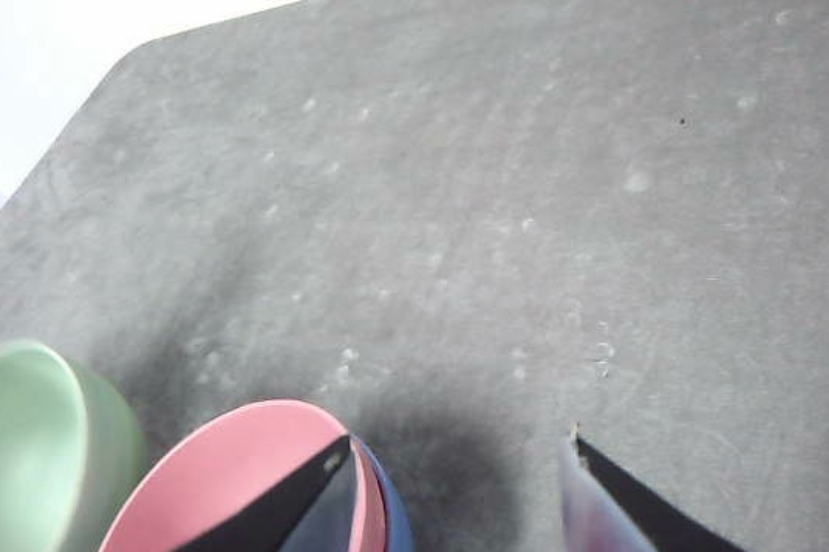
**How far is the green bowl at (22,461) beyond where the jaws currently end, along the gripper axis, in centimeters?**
27.5 centimeters

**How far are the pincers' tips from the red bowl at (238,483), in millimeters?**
281 millimeters

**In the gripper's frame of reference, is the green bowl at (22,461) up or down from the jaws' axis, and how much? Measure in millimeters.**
172 millimeters down

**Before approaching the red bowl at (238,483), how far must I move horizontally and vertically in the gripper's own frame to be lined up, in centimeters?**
11.8 centimeters to the left / 14.4 centimeters down

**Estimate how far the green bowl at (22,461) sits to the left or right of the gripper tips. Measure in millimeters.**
275 millimeters to the left

